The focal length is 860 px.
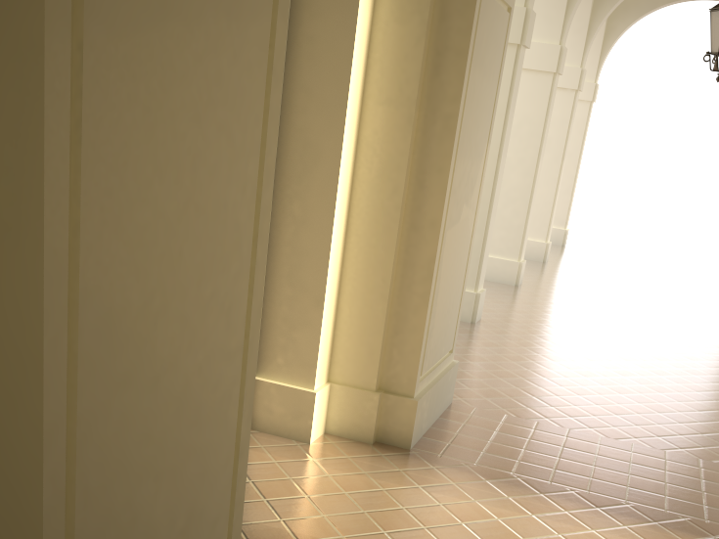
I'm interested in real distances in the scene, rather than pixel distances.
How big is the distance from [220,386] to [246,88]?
1121mm

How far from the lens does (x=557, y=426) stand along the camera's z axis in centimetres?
788

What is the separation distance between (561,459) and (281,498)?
2.66 m

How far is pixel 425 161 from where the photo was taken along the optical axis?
656cm

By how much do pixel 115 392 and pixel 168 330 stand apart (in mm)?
335

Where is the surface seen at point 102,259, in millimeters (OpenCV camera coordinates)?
(-744, -23, 2558)

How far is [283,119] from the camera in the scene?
254 inches

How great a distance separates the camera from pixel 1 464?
8.07 feet

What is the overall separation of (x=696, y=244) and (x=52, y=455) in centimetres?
2919

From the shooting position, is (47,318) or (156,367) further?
(156,367)

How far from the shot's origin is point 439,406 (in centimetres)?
765

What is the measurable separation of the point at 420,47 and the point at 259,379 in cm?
270

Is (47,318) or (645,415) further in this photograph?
(645,415)

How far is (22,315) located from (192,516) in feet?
4.37

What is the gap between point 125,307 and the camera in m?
2.71

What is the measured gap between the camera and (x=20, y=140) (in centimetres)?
229

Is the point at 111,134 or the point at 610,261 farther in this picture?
the point at 610,261

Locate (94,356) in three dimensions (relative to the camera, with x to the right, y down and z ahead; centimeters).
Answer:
(-79, 26, 258)

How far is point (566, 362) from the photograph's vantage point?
10408mm

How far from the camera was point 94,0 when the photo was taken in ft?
7.83

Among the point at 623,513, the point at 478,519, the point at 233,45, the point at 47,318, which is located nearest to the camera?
the point at 47,318

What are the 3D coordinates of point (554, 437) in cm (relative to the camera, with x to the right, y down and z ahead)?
(176, 150, 756)

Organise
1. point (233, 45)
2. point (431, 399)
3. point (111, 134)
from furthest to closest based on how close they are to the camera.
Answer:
point (431, 399), point (233, 45), point (111, 134)
